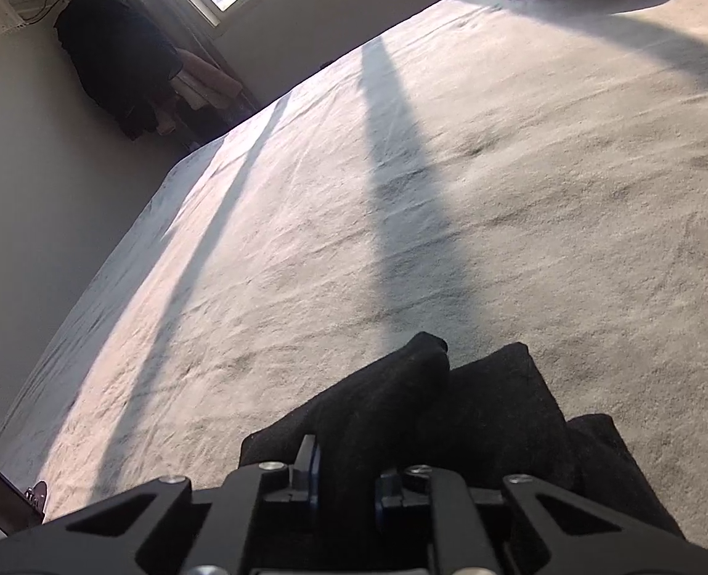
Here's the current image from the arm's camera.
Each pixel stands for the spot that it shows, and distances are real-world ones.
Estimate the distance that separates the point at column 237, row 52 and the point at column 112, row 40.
Approximately 0.7 m
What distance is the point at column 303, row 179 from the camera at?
Approximately 0.6 m
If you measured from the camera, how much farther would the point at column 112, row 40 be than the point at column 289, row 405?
Approximately 1.7 m
